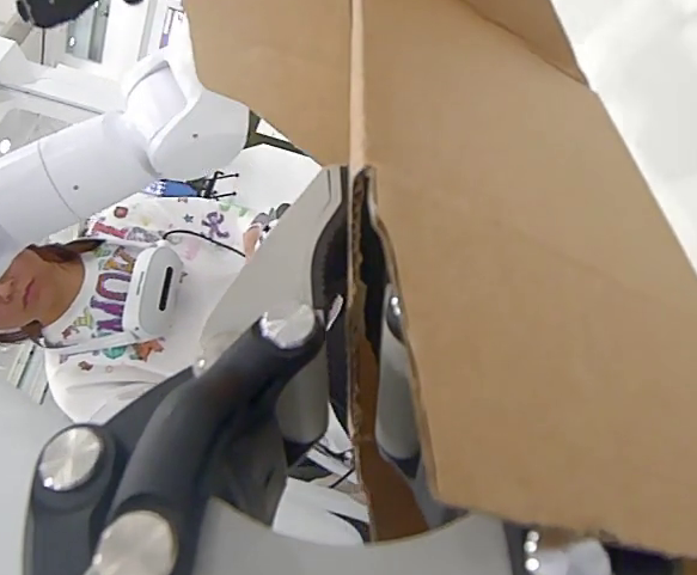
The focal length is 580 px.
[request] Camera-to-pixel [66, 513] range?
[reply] 2.9 inches from the camera.
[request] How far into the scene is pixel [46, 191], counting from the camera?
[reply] Approximately 21.8 inches.
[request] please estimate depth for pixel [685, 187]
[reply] That's 12.0 inches.
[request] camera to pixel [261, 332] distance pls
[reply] About 3.4 inches from the camera.
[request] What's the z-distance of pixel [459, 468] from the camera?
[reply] 2.6 inches or so.
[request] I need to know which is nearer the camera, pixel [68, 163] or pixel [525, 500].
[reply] Pixel [525, 500], by the look of it.
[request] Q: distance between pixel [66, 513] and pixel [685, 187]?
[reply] 13.0 inches
